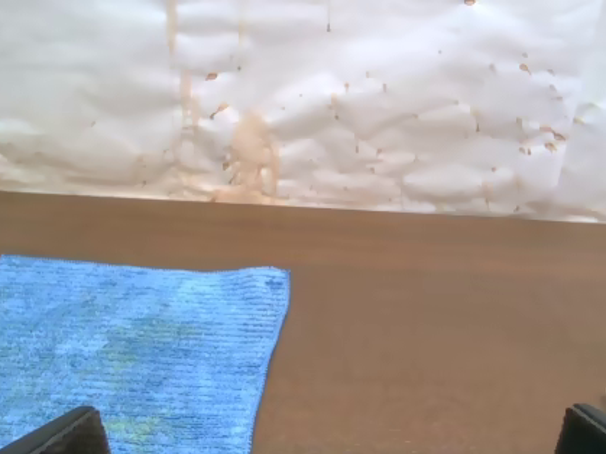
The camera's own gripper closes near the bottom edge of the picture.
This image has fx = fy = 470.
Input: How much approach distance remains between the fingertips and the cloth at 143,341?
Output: 22.3 cm
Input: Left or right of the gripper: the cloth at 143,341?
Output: Left
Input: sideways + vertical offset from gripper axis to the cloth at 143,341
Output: Left: 15.6 cm and down: 14.8 cm
